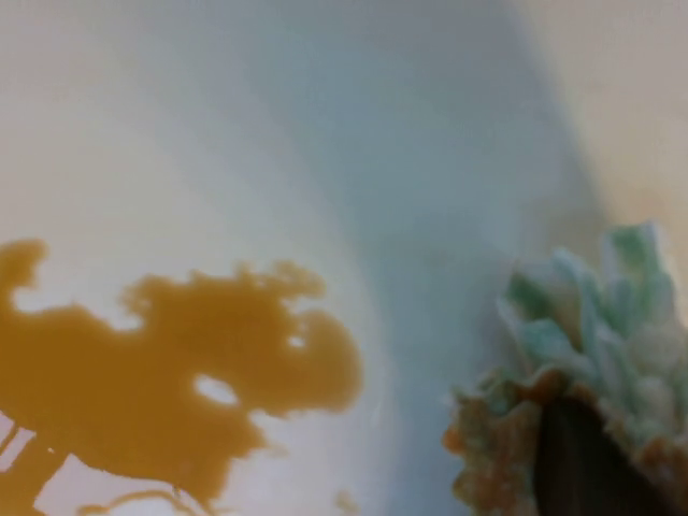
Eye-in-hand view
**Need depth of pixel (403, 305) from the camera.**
147 mm

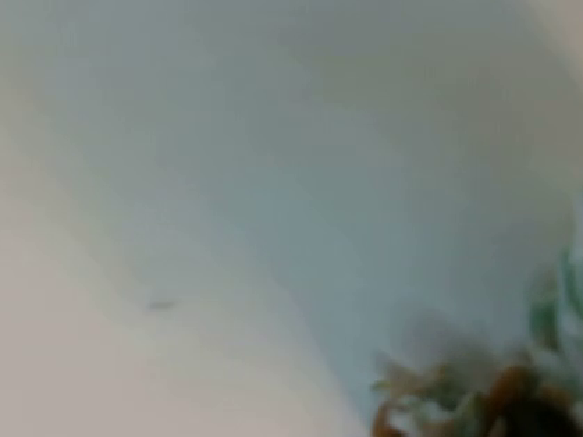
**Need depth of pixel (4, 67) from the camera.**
114 mm

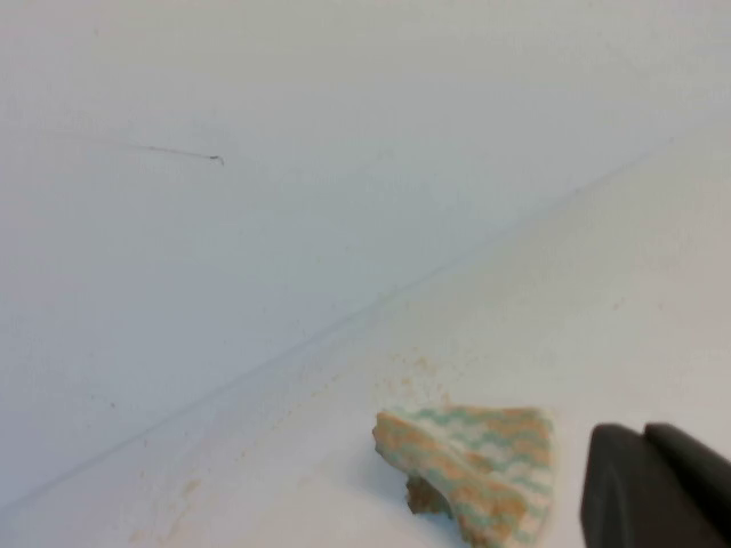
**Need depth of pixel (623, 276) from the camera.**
416 mm

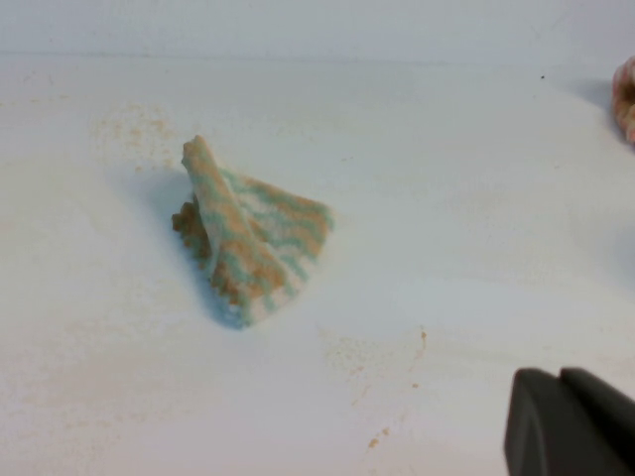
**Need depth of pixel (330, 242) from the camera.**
337 mm

